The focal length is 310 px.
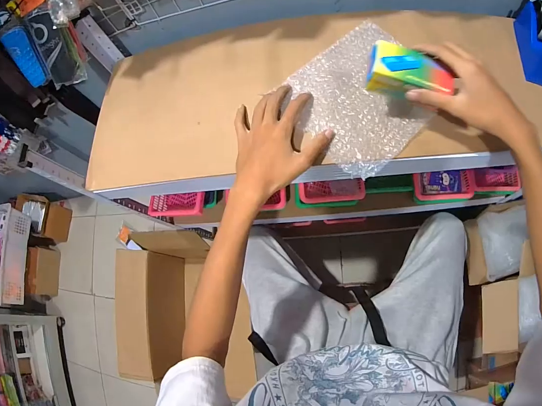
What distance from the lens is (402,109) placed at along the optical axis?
0.38m

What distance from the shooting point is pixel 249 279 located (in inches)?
25.61

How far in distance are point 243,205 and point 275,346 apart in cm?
33.4

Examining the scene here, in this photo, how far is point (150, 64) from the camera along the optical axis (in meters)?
0.53

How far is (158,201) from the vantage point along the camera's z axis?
68.2cm

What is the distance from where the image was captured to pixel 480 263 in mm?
667

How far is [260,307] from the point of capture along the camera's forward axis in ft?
1.97

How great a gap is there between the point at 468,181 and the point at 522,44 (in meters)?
0.32

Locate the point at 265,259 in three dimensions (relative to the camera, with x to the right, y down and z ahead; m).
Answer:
(-0.013, 0.125, 0.667)

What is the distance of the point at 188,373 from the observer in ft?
1.01

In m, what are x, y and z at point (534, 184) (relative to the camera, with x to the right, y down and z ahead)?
(0.286, -0.017, 0.242)

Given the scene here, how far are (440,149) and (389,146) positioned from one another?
73 millimetres

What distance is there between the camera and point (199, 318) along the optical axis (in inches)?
14.09

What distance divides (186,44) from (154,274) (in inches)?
28.30

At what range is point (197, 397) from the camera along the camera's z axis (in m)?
0.27

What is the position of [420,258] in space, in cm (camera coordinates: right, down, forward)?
(31.6, 12.3, 58.9)

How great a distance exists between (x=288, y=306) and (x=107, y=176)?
0.42 meters
